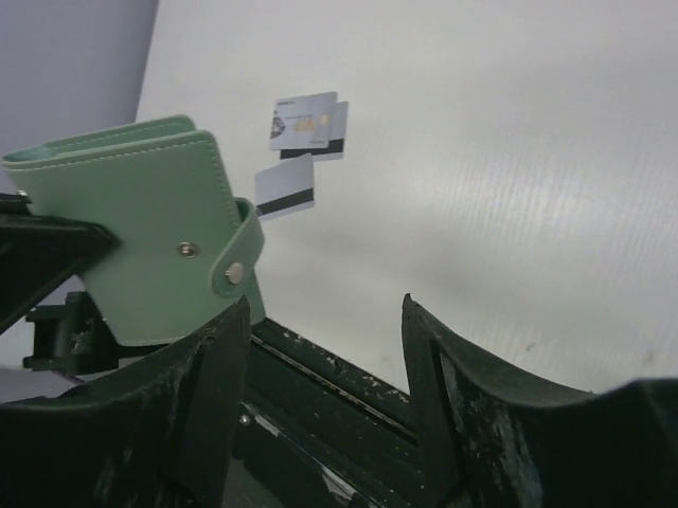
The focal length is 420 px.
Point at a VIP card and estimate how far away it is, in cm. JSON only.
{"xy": [302, 119], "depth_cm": 41.4}
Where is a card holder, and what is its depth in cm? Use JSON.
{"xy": [146, 180], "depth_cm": 16.0}
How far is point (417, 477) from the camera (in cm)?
31.0
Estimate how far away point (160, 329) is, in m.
0.205
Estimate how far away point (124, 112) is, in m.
0.701
